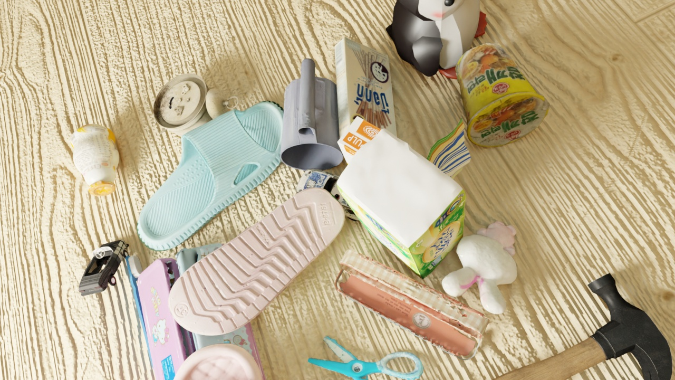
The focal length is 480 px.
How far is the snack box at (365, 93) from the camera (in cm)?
66.3
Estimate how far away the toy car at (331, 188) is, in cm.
64.0
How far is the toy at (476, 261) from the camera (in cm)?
56.5
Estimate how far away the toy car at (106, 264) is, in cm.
66.3
